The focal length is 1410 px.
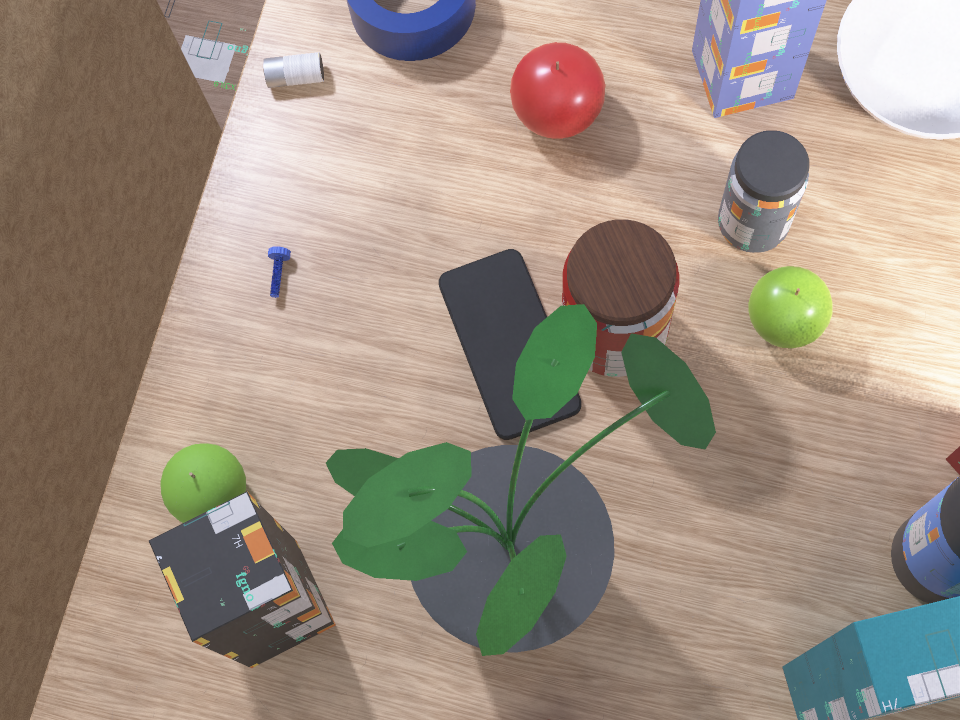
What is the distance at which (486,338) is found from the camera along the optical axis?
1.171 meters

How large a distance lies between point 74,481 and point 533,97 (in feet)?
2.696

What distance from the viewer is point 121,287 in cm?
169.9

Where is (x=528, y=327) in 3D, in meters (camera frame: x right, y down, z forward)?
(0.040, -0.027, 1.172)

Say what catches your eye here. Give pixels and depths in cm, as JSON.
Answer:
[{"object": "jar", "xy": [622, 286], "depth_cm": 104.1}, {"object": "phone", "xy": [497, 332], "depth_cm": 117.2}]

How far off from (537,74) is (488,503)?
38.1cm

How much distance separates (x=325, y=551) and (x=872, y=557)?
434 millimetres

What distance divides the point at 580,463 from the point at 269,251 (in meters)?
0.319

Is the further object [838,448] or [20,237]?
[20,237]

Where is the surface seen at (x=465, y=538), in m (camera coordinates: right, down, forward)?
(-0.010, 0.126, 0.995)

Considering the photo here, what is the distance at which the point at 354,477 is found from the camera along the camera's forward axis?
0.922 m

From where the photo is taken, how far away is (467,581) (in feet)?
3.235

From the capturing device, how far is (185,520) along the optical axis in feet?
3.621

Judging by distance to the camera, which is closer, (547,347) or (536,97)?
(547,347)

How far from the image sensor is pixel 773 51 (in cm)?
113.8

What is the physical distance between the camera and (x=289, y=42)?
1.275m

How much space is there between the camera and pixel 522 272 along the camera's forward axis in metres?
1.187

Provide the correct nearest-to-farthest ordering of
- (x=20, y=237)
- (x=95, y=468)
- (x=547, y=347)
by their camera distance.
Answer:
(x=547, y=347) → (x=20, y=237) → (x=95, y=468)
